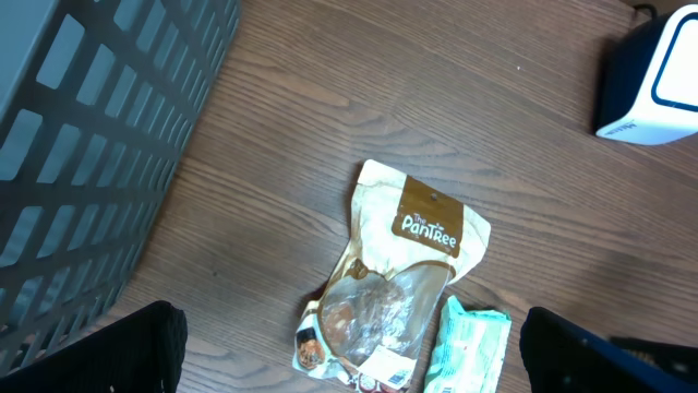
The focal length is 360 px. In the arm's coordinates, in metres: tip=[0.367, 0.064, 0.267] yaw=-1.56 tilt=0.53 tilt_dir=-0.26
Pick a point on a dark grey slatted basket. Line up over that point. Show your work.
Dark grey slatted basket: at (110, 61)
Spot straight below the gripper: (310, 243)
Offset right in the picture: about -0.101 m
Offset up in the picture: about 0.100 m
Picture right, in the arm's axes = (cos(yaw), sin(yaw)) = (cos(-1.56), sin(-1.56)) = (0.011, -1.000)
Picture up, in the arm's axes = (-sin(yaw), cos(yaw)) = (1.000, 0.011)
Move = offset right * picture right + offset up * picture up = -0.101 * (0.011, -1.000) + 0.100 * (1.000, 0.011) = (0.099, 0.102) m
Goal = tip + move = (0.367, 0.064) + (0.099, 0.102) = (0.466, 0.166) m
Length of the move = sqrt(0.099^2 + 0.102^2) = 0.142 m
Lined up to begin with (within 0.02 m)? 0.142 >= 0.02, so no
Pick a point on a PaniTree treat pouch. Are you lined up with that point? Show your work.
PaniTree treat pouch: at (420, 235)
Spot straight below the gripper: (310, 243)
Offset right in the picture: about 0.100 m
Offset up in the picture: about 0.011 m
Picture right, in the arm's axes = (cos(yaw), sin(yaw)) = (cos(-1.56), sin(-1.56)) = (0.011, -1.000)
Picture up, in the arm's axes = (-sin(yaw), cos(yaw)) = (1.000, 0.011)
Move = offset right * picture right + offset up * picture up = 0.100 * (0.011, -1.000) + 0.011 * (1.000, 0.011) = (0.012, -0.100) m
Goal = tip + move = (0.367, 0.064) + (0.012, -0.100) = (0.379, -0.036) m
Length of the move = sqrt(0.012^2 + (-0.100)^2) = 0.101 m
Lined up (within 0.02 m)? 0.101 >= 0.02, so no
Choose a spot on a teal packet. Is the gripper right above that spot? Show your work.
Teal packet: at (464, 370)
Spot straight below the gripper: (310, 243)
Offset right in the picture: about 0.157 m
Offset up in the picture: about -0.129 m
Picture right, in the arm's axes = (cos(yaw), sin(yaw)) = (cos(-1.56), sin(-1.56)) = (0.011, -1.000)
Picture up, in the arm's axes = (-sin(yaw), cos(yaw)) = (1.000, 0.011)
Move = offset right * picture right + offset up * picture up = 0.157 * (0.011, -1.000) + (-0.129) * (1.000, 0.011) = (-0.127, -0.158) m
Goal = tip + move = (0.367, 0.064) + (-0.127, -0.158) = (0.240, -0.094) m
Length of the move = sqrt((-0.127)^2 + (-0.158)^2) = 0.203 m
Lined up (within 0.02 m)? 0.203 >= 0.02, so no
